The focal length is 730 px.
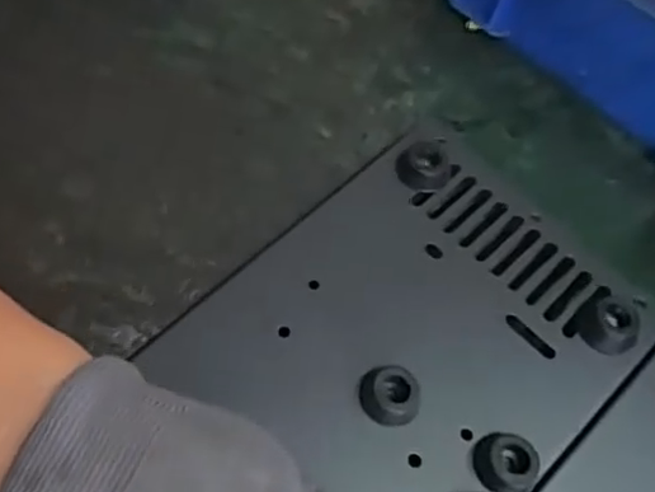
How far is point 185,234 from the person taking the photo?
36.3 centimetres

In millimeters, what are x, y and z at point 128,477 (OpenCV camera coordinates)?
(-57, 65, 206)

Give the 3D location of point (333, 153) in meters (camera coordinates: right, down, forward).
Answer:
(0.002, -0.050, 0.394)

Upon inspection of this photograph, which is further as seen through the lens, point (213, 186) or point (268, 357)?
point (213, 186)

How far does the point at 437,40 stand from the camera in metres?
0.446

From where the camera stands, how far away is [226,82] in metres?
0.409

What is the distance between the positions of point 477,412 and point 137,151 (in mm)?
208

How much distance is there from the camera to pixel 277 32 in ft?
1.401

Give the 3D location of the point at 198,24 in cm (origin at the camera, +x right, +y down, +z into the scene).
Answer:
(-7.7, -13.3, 42.7)

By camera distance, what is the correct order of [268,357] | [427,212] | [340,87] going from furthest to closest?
[340,87] → [427,212] → [268,357]

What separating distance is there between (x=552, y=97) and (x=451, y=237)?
0.127 metres

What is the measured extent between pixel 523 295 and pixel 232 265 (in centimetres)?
13.7

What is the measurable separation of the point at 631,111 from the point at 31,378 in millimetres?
343

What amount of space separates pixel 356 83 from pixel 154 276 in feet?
0.541

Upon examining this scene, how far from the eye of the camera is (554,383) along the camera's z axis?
0.345 m

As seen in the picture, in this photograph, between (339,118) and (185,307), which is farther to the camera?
(339,118)

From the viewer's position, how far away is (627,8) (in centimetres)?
37.8

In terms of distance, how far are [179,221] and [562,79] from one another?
0.236 m

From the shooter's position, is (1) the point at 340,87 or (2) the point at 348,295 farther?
(1) the point at 340,87

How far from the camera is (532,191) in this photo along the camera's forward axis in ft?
1.317

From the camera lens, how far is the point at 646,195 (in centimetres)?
41.6

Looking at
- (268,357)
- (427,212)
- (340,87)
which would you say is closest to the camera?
(268,357)

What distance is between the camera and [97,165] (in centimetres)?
37.2
